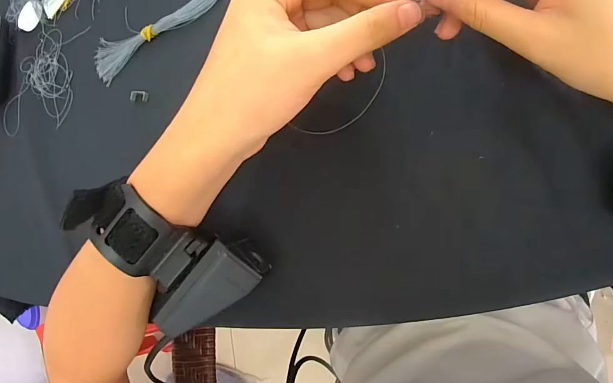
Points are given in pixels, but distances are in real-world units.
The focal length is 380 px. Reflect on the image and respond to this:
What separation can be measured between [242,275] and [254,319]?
4.4cm

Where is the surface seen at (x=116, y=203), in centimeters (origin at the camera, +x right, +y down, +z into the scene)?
(-8.9, 0.6, 16.3)

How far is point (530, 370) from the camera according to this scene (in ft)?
0.87

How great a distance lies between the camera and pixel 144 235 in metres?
0.17

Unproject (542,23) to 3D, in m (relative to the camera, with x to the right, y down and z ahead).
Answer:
(0.094, -0.068, 0.122)

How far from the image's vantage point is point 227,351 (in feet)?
3.42

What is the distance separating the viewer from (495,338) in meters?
0.30

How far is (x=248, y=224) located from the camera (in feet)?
0.71

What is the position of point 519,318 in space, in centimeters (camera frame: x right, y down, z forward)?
(19.6, 12.5, 30.7)

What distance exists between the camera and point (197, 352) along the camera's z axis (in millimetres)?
305

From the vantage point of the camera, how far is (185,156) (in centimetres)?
15.7

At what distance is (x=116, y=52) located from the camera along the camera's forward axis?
25.3 cm

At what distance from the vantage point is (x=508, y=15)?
0.13 meters
